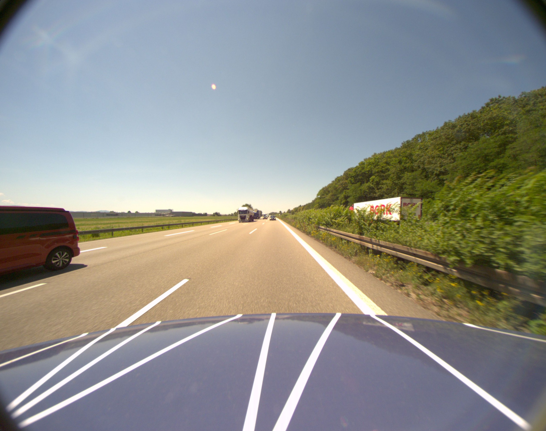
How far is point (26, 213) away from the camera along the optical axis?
17.8ft

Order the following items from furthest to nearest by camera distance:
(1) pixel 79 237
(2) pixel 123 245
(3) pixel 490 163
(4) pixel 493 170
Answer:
(3) pixel 490 163 → (4) pixel 493 170 → (2) pixel 123 245 → (1) pixel 79 237

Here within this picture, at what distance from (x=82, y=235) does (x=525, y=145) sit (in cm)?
4579

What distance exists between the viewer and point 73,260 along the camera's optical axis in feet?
21.2

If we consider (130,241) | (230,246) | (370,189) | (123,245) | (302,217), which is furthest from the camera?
(370,189)

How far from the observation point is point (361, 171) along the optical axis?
2770 inches

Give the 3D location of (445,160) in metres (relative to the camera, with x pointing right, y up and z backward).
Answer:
(34.51, 11.39, -38.54)

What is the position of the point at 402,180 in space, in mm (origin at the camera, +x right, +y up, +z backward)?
(32581, 9358, -48775)

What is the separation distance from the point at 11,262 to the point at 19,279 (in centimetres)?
125

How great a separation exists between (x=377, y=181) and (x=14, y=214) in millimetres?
75726

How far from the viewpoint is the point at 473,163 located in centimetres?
2959

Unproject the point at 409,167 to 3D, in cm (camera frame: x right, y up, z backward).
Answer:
(3553, 1320, -5041)

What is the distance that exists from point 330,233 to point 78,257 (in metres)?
10.6

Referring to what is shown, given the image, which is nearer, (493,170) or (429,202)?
(429,202)

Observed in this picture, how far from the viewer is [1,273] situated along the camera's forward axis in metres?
4.73

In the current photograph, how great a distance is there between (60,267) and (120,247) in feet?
19.1

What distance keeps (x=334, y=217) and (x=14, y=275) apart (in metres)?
12.2

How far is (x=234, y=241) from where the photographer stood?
12.6 metres

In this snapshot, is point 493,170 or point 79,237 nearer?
point 79,237

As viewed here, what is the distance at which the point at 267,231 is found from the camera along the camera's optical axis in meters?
18.8

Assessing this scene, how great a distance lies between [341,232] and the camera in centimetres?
963

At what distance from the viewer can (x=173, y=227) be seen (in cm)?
3008
